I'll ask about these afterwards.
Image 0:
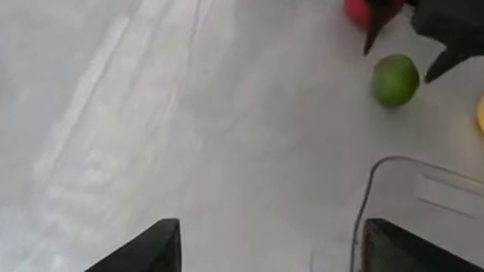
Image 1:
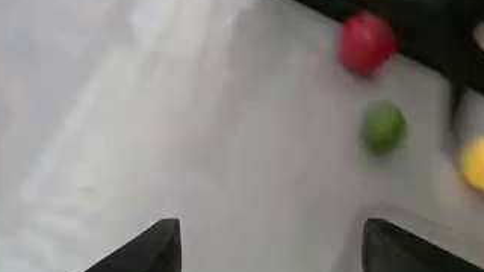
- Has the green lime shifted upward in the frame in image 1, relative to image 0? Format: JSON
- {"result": "no"}
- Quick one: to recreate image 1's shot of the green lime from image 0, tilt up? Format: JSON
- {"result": "yes"}
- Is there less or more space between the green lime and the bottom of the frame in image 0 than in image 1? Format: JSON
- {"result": "more"}
